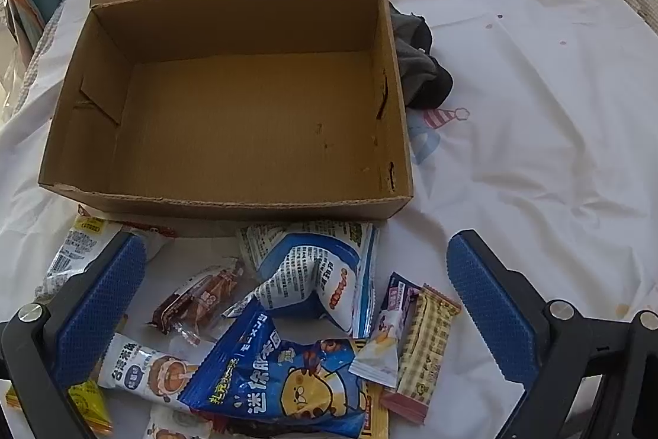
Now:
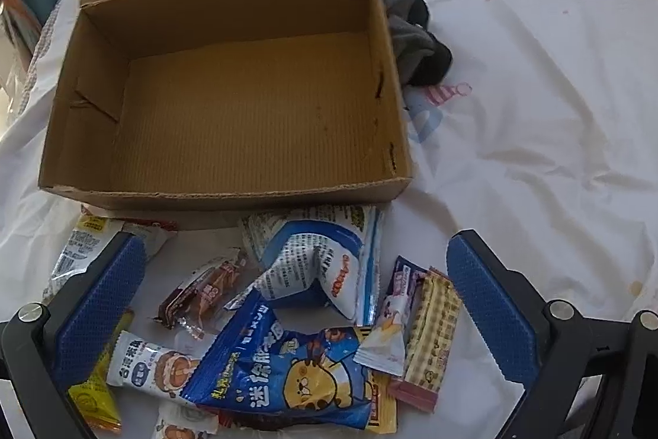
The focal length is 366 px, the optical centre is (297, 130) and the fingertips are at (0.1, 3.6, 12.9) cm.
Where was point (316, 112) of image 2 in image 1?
[317, 128]
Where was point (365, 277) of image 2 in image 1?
[361, 291]
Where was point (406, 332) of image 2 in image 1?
[399, 345]
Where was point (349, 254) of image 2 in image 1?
[347, 268]
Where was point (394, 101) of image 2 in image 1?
[398, 121]
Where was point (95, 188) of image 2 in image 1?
[96, 189]
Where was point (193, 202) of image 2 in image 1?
[196, 209]
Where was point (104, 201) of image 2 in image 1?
[103, 203]
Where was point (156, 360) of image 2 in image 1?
[150, 364]
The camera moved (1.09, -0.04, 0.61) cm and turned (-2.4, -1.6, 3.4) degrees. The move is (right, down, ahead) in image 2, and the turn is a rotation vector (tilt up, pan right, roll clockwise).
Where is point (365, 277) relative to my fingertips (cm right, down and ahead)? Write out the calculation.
In image 1: (361, 291)
Lens distortion: too large to triangulate
Depth ≈ 21.0 cm
Right of the camera ≈ 4.2 cm
Down from the camera ≈ 9.0 cm
Offset = (right, down, depth) − fingertips = (4.2, 9.0, 21.0) − (0.1, 3.6, 12.9) = (4.1, 5.4, 8.1) cm
Would closing now pinch that exact spot? no
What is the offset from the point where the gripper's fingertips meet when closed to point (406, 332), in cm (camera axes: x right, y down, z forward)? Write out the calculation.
In image 1: (399, 345)
Lens distortion: too large to triangulate
Depth ≈ 19.4 cm
Right of the camera ≈ 6.7 cm
Down from the camera ≈ 12.4 cm
Offset = (right, down, depth) − fingertips = (6.7, 12.4, 19.4) − (0.1, 3.6, 12.9) = (6.6, 8.8, 6.5) cm
Would closing now pinch that exact spot? no
